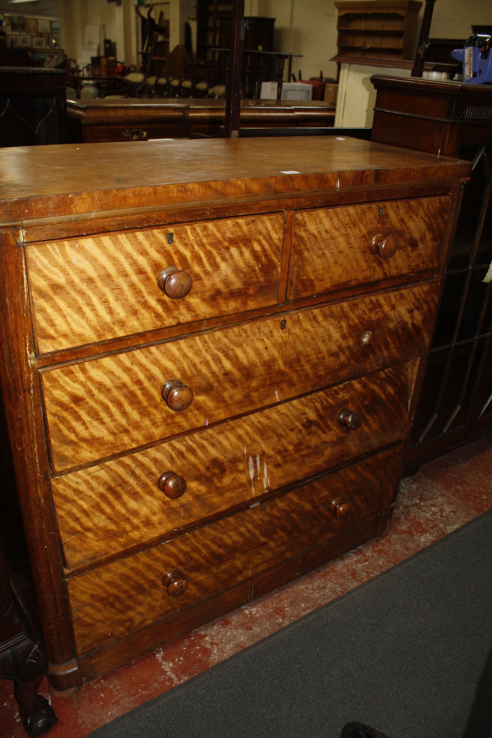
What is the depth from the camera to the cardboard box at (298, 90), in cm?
595.3
